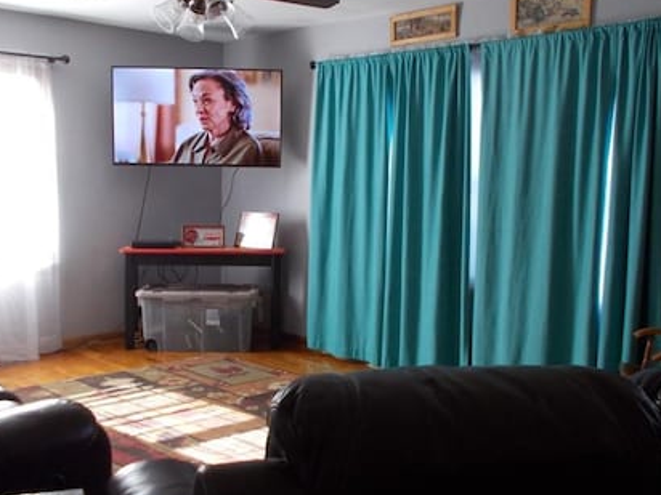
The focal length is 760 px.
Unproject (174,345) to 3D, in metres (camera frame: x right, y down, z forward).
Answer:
(-1.13, 0.71, 5.46)

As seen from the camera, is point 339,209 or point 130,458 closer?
point 130,458

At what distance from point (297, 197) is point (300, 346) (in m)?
1.13

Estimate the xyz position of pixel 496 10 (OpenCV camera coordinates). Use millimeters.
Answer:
(954, -1368, 4457)

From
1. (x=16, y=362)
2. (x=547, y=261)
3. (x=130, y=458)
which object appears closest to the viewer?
(x=130, y=458)

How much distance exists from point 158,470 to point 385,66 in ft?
11.9

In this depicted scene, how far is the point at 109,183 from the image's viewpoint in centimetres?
568

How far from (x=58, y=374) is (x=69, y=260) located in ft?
3.29

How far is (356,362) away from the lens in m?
5.32

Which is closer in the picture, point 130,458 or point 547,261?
point 130,458

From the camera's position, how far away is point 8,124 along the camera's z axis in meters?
4.96

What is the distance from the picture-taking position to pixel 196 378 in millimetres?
4772

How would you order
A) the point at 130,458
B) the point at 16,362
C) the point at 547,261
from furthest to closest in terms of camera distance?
the point at 16,362 > the point at 547,261 > the point at 130,458

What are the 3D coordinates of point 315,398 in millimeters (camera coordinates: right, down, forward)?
(-23, 222, 1116)

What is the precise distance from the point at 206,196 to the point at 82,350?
162 cm

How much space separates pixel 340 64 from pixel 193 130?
1.14m

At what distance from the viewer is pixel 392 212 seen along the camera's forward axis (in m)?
4.91

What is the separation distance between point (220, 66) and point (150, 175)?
113 cm

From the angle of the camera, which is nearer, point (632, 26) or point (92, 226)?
point (632, 26)

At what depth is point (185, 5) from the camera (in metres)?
3.23

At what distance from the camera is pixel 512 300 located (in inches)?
170

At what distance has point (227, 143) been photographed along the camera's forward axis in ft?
17.7

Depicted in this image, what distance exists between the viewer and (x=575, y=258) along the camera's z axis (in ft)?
13.5
